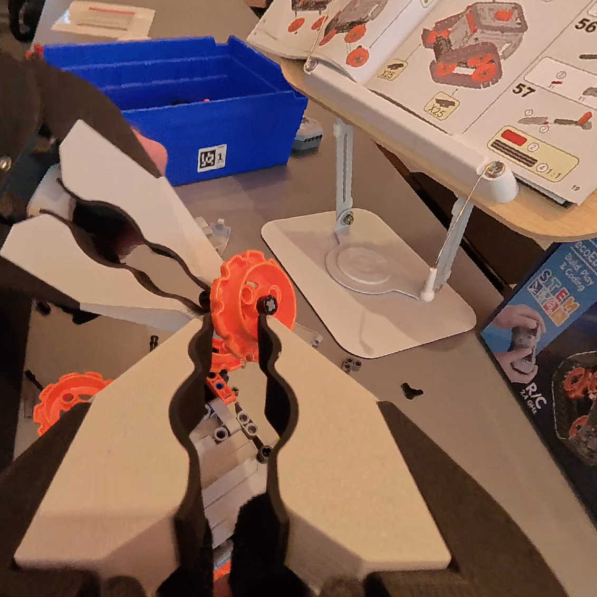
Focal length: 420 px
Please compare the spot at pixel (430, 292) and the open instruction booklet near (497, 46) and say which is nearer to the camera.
The open instruction booklet near (497, 46).
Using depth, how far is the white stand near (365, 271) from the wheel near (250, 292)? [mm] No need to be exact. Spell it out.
Three hundred fifty-one millimetres.
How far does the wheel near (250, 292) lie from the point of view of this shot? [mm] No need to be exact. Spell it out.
One hundred fifty millimetres.
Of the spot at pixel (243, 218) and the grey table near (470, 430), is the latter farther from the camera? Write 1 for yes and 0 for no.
0
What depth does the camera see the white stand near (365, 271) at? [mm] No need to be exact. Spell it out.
Four hundred eighty-nine millimetres.
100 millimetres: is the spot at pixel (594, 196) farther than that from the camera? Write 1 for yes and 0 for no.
1
